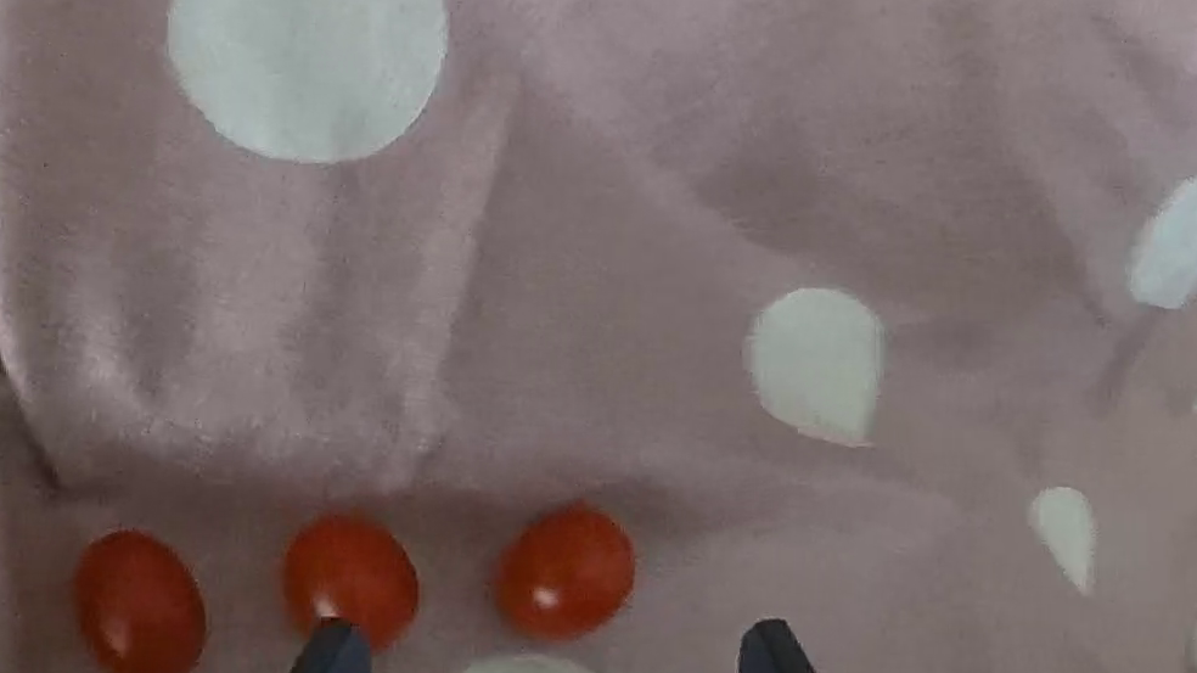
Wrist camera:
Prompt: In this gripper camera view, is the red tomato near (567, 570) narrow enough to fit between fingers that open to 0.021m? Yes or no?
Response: No.

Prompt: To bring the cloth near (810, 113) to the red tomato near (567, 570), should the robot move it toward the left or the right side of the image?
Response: left

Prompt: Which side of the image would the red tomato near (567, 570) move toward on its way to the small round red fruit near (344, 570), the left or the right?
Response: left

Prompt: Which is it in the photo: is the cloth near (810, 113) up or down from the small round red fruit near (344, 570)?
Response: up

